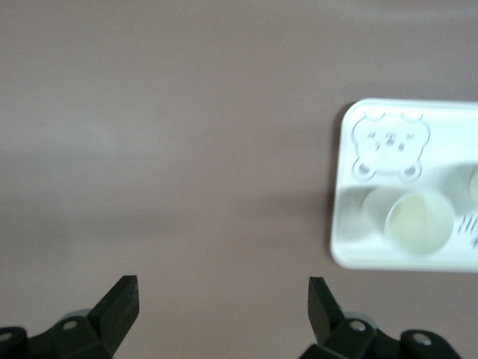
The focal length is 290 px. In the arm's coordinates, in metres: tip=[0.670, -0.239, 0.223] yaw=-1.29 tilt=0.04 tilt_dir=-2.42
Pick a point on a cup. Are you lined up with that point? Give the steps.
Cup: pixel (415, 220)
Going straight down, the gripper lands at: (231, 208)
Gap right in the image ≈ 0.223 m
Gap up in the image ≈ -0.008 m
Image right, in the arm's axes = (cos(yaw), sin(yaw)) = (cos(-1.29), sin(-1.29)) = (0.277, -0.961)
Image up, in the arm's axes = (-sin(yaw), cos(yaw)) = (0.961, 0.277)
Move = gap right * image right + gap up * image up = 0.223 * (0.277, -0.961) + (-0.008) * (0.961, 0.277) = (0.054, -0.217) m
Goal = tip + move = (0.670, -0.239) + (0.054, -0.217) = (0.724, -0.456) m
Distance to move = sqrt(0.054^2 + (-0.217)^2) = 0.224 m
Lined up (within 0.02 m)? 0.224 >= 0.02, so no
